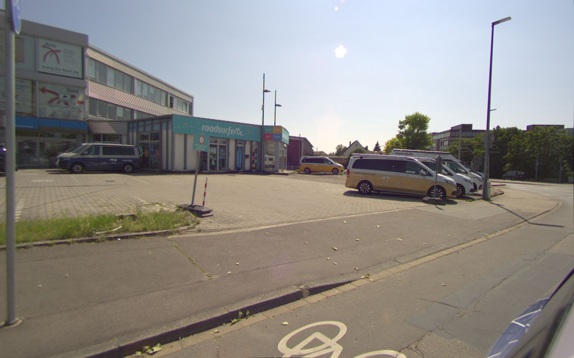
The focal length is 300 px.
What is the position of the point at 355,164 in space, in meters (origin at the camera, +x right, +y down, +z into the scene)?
(3.65, -0.55, 14.87)

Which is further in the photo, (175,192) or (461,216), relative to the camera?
(175,192)

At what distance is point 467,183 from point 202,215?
14038mm

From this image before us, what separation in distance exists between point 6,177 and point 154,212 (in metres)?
13.8

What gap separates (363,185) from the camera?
14.7 m

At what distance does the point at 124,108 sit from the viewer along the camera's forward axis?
32.7m

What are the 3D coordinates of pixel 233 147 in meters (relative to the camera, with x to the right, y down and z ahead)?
(-4.40, -2.39, 26.52)

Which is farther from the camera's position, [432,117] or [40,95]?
[432,117]

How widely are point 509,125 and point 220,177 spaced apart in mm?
84799

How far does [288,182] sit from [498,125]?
84.3 meters

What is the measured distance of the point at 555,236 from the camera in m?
7.57

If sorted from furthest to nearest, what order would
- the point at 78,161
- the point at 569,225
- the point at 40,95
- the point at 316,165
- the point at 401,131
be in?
the point at 401,131 > the point at 316,165 > the point at 40,95 > the point at 78,161 > the point at 569,225

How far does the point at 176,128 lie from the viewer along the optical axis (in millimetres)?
21816

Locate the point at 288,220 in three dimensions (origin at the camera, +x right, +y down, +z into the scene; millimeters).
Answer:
(138, 1081, 7450)

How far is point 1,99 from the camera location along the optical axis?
22.1 m

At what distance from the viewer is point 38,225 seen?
4.96m

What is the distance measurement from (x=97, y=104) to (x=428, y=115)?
2455 inches

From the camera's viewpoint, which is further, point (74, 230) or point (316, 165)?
point (316, 165)

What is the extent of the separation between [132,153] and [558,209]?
80.3 feet

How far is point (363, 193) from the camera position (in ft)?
47.5

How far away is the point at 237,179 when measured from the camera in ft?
63.4

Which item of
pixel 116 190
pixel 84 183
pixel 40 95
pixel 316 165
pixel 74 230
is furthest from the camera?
pixel 316 165

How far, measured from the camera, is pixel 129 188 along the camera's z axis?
12138 mm
